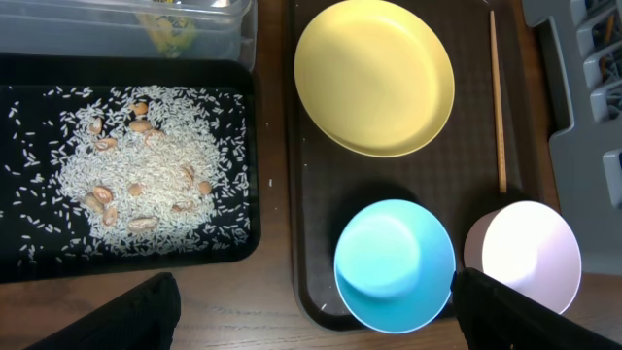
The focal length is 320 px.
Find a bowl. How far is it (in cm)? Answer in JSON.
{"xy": [394, 253], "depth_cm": 32.7}
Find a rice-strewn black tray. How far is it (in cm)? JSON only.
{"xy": [33, 74], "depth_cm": 28.1}
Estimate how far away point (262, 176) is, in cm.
32.3
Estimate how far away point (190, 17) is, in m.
0.243
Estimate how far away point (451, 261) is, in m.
0.300
